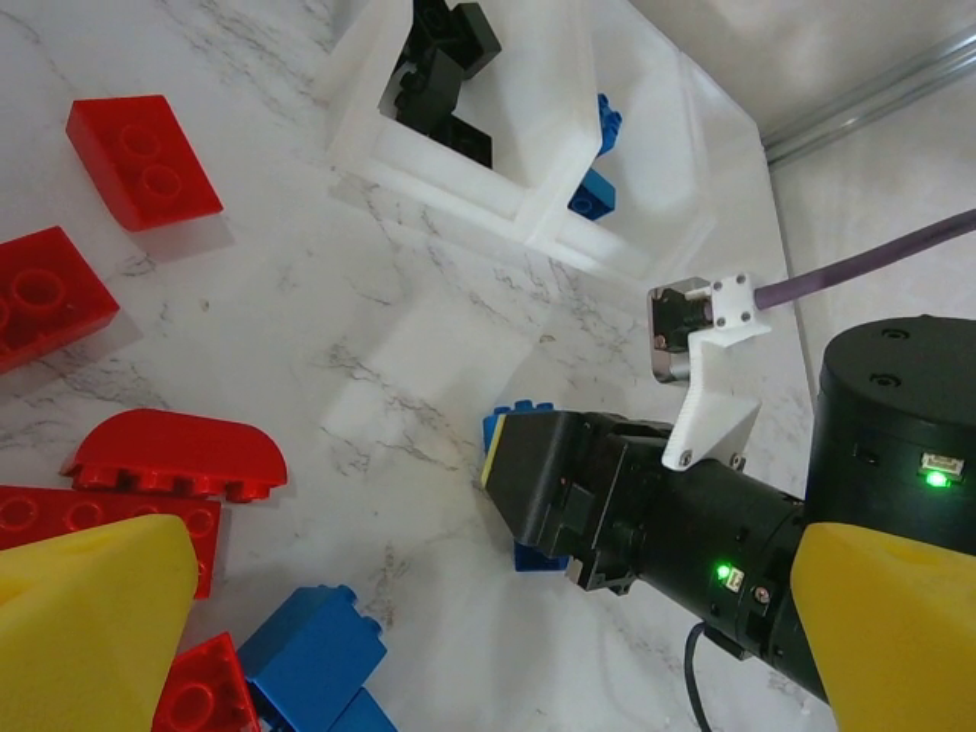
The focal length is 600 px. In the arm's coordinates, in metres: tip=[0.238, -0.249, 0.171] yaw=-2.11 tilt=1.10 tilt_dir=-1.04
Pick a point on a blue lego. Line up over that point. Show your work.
Blue lego: at (307, 662)
Spot straight below the gripper: (175, 570)
Offset right in the image ≈ 0.037 m
Offset up in the image ≈ -0.028 m
Image right, in the arm's axes = (cos(yaw), sin(yaw)) = (cos(-2.11), sin(-2.11)) = (-0.513, -0.858)
Image up, in the arm's axes = (-sin(yaw), cos(yaw)) = (0.858, -0.513)
Move = offset right * image right + offset up * image up = 0.037 * (-0.513, -0.858) + (-0.028) * (0.858, -0.513) = (-0.043, -0.017) m
Target = tip + move = (0.238, -0.249) + (-0.043, -0.017) = (0.195, -0.266) m
Length of the move = sqrt((-0.043)^2 + (-0.017)^2) = 0.046 m
Lined up before moving (within 0.02 m)? 0.046 >= 0.02, so no
